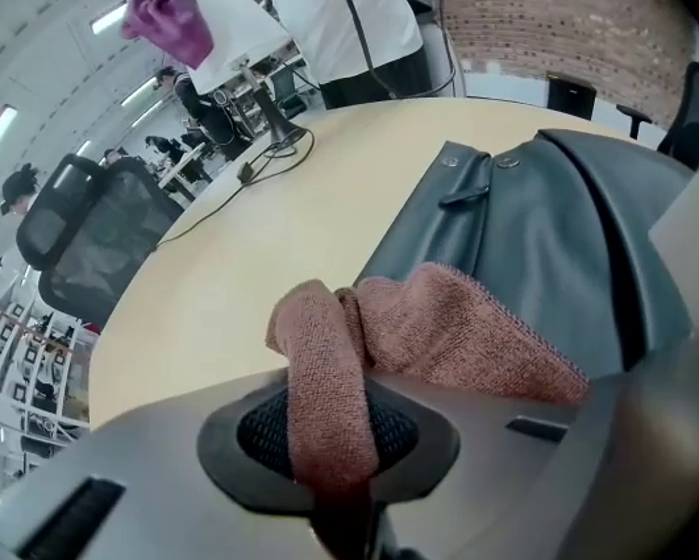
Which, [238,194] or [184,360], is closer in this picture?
[184,360]

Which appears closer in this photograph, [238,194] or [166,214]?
[238,194]

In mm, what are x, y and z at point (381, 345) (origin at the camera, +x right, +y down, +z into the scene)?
(18, 36, 108)

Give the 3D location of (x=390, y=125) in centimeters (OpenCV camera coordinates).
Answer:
(7.4, -25.0, 27.6)

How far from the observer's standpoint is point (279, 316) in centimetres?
10.2

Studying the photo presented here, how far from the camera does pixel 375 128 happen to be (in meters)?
0.286

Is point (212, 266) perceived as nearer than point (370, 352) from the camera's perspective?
No

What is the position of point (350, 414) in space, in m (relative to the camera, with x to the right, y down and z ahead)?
(0.002, 0.057, 0.077)

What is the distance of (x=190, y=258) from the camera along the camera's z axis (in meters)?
0.277

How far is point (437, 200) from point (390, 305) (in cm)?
9.3

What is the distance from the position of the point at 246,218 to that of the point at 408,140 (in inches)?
10.31

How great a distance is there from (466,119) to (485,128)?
0.042 meters

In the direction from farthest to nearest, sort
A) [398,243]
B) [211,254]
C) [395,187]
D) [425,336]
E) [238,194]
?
[238,194]
[211,254]
[395,187]
[398,243]
[425,336]

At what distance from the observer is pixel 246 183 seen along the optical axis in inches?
13.11

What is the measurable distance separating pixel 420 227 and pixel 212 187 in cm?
54.4

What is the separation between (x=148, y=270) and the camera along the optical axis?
0.340 meters

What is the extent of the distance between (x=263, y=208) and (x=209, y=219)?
16.0 cm

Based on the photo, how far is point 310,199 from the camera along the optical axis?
237mm

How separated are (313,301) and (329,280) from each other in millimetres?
68

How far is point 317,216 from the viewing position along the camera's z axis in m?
0.214

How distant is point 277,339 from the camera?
0.336 feet

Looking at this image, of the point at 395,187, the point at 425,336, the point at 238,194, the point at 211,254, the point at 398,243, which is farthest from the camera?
the point at 238,194

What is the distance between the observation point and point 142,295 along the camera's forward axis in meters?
0.292
